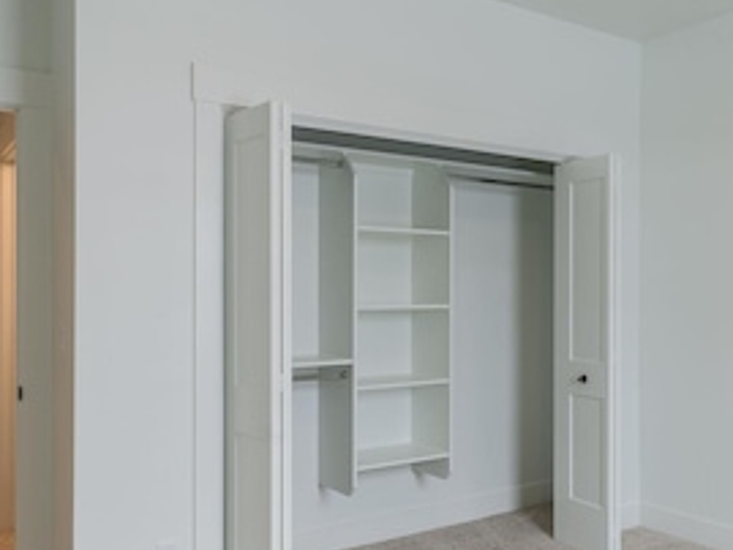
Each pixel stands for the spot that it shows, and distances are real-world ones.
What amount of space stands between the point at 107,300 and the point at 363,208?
1.70 meters

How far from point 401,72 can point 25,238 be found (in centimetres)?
169

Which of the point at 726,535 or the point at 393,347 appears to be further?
the point at 393,347

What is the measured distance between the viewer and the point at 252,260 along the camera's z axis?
3.27 m

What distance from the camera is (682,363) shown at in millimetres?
4259

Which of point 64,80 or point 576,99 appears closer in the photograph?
point 64,80

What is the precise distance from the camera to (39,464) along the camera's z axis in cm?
371

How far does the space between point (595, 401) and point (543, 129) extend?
146 cm

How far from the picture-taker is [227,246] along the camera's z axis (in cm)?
346

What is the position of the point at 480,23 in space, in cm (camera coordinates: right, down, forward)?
(59, -125, 409)

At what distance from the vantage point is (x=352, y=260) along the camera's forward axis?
4231 mm

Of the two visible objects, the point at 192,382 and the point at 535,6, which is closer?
the point at 192,382

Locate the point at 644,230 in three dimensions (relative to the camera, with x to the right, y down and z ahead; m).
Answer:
(1.61, -0.27, 4.56)

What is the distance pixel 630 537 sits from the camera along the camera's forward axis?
4293 millimetres

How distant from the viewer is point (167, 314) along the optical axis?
335 centimetres

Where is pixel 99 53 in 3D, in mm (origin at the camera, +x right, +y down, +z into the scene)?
(-906, -791, 3274)

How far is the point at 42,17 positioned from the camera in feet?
12.1

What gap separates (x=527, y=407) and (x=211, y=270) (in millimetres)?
2425

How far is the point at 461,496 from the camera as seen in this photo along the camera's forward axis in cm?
481

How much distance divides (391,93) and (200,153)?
2.97ft

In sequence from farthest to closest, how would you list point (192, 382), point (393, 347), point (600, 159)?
point (393, 347)
point (600, 159)
point (192, 382)

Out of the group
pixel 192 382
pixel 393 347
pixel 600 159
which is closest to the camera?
pixel 192 382

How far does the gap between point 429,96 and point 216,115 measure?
996mm
